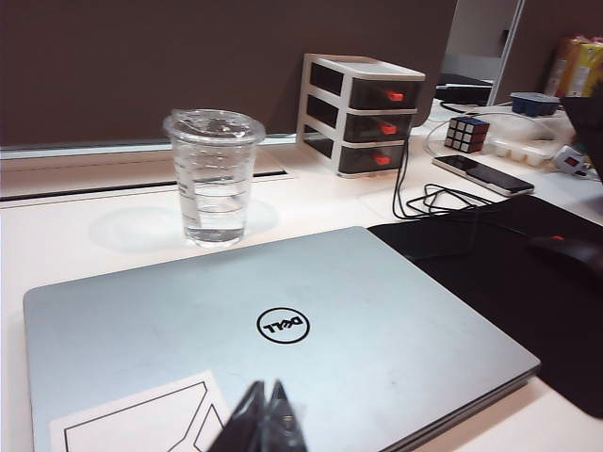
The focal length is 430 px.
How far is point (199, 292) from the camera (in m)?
0.342
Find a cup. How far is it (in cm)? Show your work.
Pixel: (215, 178)
Endpoints: (214, 109), (214, 244)
Apparent span = 244 - 109 = 135 px
Physical span ≈ 13.6 cm
Distance from the camera = focal length × physical span / apparent span = 430 × 13.6 / 135 = 43.3 cm
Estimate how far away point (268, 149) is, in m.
0.741
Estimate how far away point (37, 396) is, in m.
0.242
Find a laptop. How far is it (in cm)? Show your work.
Pixel: (283, 329)
Endpoints: (28, 358), (501, 331)
Apparent span = √((501 - 28)² + (358 - 331)²) = 474 px
Physical span ≈ 33.9 cm
Distance from the camera = focal length × physical span / apparent span = 430 × 33.9 / 474 = 30.8 cm
